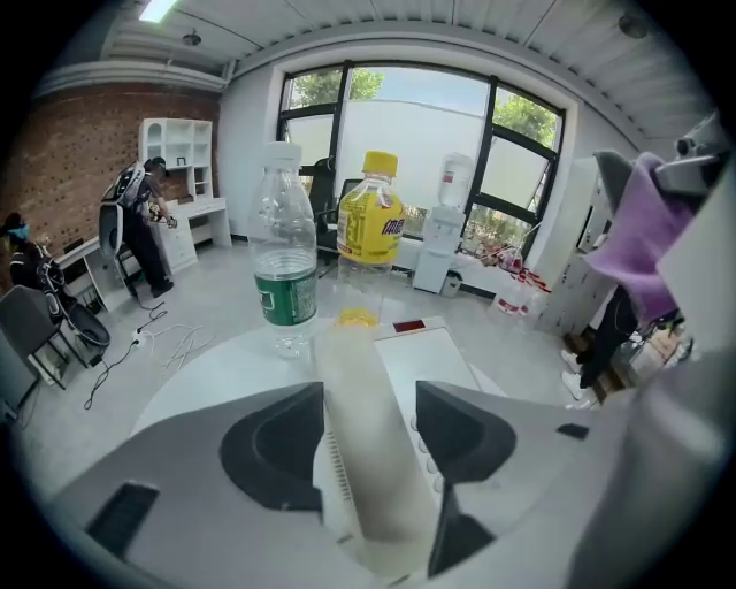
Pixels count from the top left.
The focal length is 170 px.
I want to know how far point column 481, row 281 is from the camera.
187.4 cm

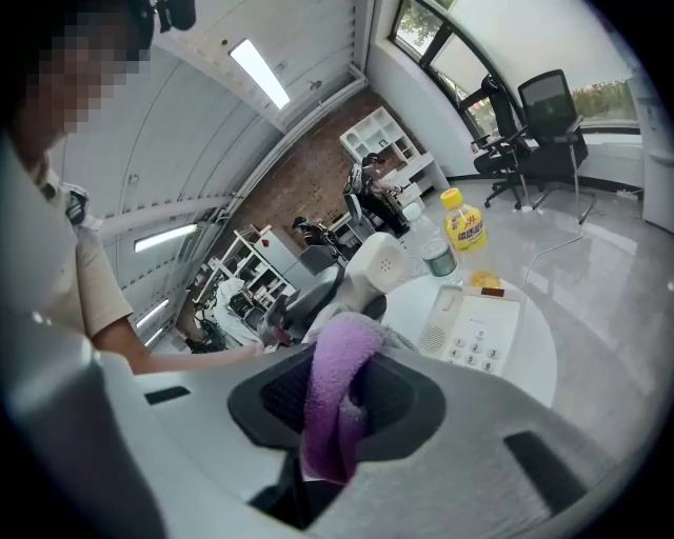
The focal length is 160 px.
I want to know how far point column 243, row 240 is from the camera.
293.1 cm

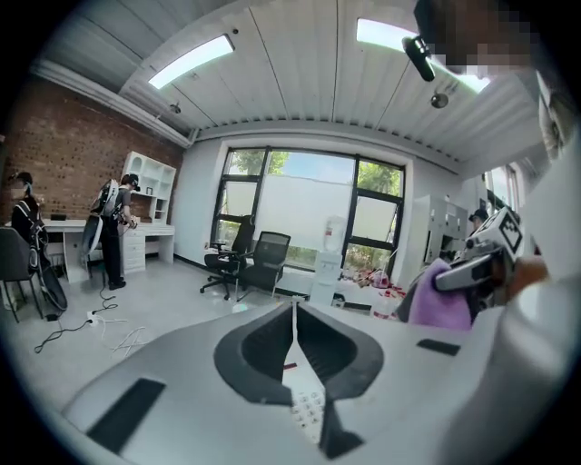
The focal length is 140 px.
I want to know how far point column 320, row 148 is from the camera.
223.7 cm

